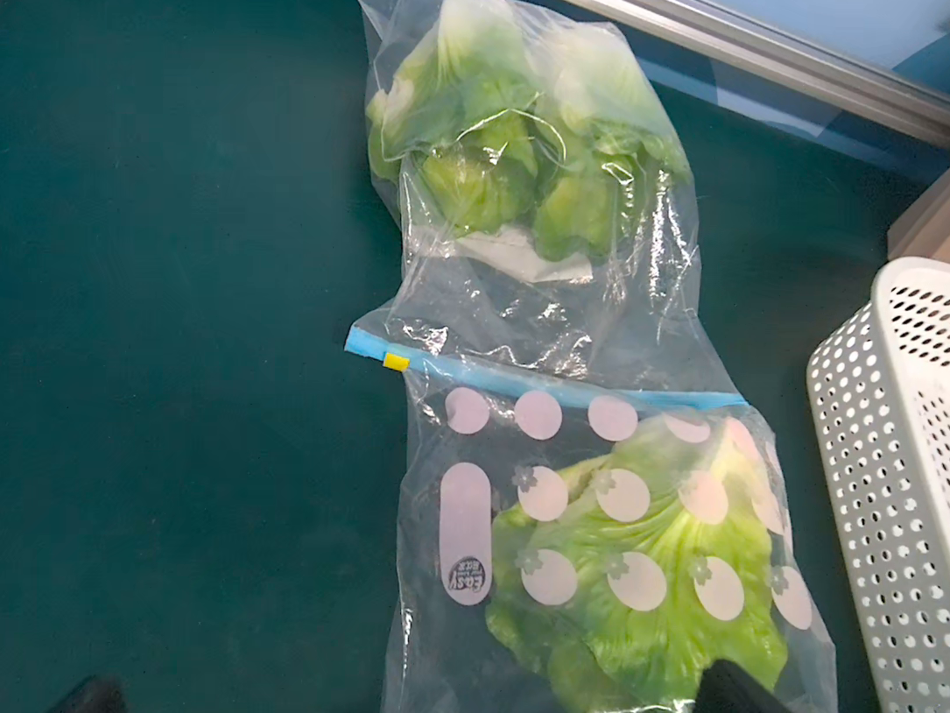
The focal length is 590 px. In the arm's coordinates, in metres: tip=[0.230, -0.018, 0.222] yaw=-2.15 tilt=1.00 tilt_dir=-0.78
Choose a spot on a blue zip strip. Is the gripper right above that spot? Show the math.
Blue zip strip: pixel (505, 381)
Going straight down, the gripper lands at: (272, 693)
Error right in the image ≈ 0.111 m
Error up in the image ≈ 0.143 m
Image right, in the arm's axes = (cos(yaw), sin(yaw)) = (cos(-2.15), sin(-2.15)) = (-0.547, -0.837)
Image up, in the arm's axes = (-sin(yaw), cos(yaw)) = (0.837, -0.547)
Move = error right × image right + error up × image up = 0.111 × (-0.547, -0.837) + 0.143 × (0.837, -0.547) = (0.059, -0.171) m
Target = tip + move = (0.230, -0.018) + (0.059, -0.171) = (0.289, -0.189) m
Length of the move = √(0.059² + (-0.171)²) = 0.181 m
Lined up (within 0.02 m)? 0.181 ≥ 0.02, so no
